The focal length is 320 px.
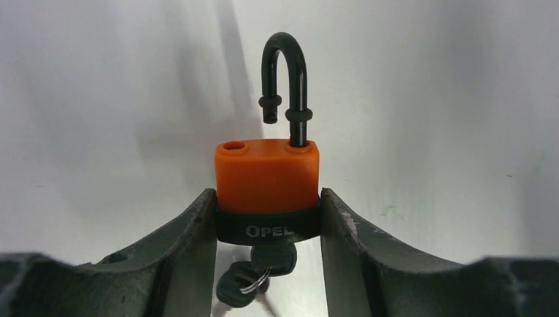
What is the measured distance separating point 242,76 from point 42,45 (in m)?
0.089

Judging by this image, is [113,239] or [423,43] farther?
[423,43]

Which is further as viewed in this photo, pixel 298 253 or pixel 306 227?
pixel 298 253

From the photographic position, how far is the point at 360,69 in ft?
0.594

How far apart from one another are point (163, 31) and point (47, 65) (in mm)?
53

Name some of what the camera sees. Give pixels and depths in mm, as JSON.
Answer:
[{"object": "spare key", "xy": [236, 286], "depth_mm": 162}, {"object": "orange padlock", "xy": [268, 176], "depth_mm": 120}]

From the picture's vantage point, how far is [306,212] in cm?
12.7

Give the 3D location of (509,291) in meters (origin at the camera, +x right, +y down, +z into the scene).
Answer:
(0.024, 0.014, 0.033)

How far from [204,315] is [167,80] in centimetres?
10.6

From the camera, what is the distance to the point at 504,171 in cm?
23.1

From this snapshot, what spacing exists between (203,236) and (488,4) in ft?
0.725

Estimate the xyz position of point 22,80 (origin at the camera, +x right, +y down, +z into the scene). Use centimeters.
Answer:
(-11.3, -3.4, 13.5)

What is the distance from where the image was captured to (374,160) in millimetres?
196

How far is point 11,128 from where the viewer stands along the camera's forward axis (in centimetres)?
13.7

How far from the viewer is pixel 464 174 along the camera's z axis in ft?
0.722

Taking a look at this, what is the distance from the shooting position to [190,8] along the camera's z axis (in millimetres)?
149

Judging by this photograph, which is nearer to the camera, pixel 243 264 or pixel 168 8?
pixel 168 8

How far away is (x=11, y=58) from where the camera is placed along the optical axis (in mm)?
132
